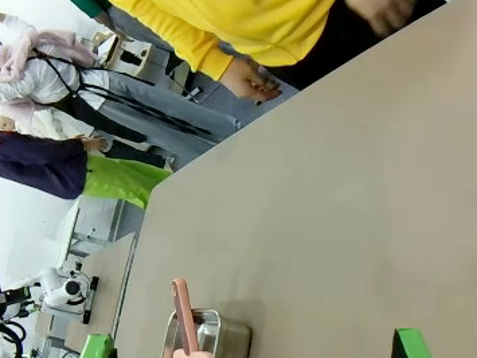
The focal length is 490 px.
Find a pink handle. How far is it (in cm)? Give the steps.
Location: (178, 287)
Edge pixels: (177, 277), (191, 353)
Apparent span = sqrt((191 - 177)^2 + (353 - 277)^2) = 77 px
True span: about 11.0 cm
Distance = focal length * true span / apparent span = 490 * 11.0 / 77 = 70.0 cm
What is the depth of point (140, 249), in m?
1.221
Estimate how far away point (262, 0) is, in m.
0.696
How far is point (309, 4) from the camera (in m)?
0.709
